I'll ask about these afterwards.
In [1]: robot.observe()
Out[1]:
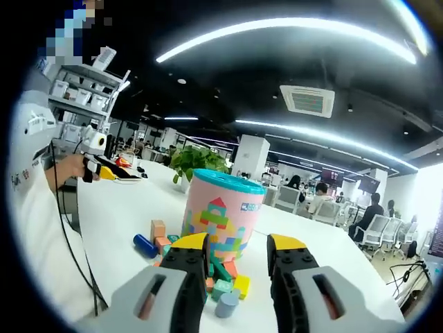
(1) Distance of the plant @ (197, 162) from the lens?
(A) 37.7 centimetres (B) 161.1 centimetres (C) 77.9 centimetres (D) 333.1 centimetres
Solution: C
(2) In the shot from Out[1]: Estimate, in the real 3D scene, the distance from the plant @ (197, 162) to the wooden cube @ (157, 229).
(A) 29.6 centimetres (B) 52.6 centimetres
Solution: B
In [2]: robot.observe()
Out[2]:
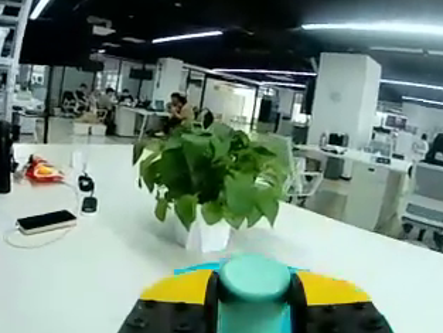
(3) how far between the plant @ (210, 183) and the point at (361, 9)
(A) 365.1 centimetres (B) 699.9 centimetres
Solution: A
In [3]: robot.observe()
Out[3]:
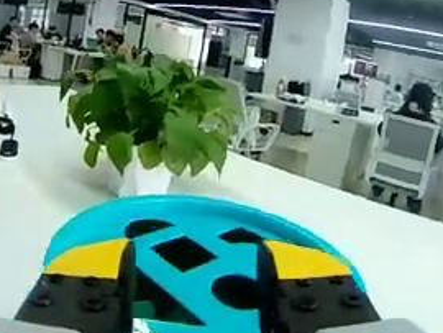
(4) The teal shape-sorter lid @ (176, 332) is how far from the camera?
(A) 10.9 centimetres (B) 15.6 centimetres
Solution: B
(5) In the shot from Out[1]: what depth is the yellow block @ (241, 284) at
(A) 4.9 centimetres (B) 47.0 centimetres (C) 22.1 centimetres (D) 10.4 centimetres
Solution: C
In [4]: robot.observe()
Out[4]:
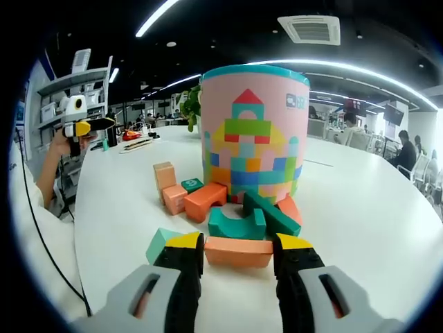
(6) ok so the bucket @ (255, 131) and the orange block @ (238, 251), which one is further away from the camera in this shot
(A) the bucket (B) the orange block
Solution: A
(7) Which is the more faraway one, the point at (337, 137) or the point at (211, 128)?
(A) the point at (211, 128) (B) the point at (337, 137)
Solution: B
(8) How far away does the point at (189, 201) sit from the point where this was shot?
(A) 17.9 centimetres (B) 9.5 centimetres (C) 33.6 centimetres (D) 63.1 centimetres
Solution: A
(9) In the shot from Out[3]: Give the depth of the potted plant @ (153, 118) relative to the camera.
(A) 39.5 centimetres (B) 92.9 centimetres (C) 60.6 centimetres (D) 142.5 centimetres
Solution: C
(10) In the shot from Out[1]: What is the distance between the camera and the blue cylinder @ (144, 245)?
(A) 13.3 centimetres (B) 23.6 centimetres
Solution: B
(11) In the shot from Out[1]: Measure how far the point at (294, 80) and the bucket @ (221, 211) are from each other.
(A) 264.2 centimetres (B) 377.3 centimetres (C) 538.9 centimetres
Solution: A
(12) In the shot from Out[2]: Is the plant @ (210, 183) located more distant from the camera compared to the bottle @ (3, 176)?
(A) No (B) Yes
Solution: A
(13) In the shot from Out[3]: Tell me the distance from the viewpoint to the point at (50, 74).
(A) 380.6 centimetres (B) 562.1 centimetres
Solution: B
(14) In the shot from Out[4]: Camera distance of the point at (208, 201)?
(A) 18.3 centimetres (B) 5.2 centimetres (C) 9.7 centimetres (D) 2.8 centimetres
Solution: A
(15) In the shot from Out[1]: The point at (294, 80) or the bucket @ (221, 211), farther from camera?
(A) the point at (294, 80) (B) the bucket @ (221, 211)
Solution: A
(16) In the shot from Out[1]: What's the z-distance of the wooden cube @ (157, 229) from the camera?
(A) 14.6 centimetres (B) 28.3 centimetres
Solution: B
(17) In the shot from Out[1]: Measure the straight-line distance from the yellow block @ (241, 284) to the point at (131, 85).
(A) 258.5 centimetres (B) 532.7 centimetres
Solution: B
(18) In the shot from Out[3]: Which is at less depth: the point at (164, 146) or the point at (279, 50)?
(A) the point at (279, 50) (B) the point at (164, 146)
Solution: B
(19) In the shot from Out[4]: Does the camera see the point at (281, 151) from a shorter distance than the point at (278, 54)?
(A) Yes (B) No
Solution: A
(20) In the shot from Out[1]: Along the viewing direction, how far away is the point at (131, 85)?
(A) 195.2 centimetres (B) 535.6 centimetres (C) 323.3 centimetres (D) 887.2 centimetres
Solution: C
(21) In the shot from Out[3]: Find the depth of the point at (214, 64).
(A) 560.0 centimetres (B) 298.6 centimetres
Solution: A
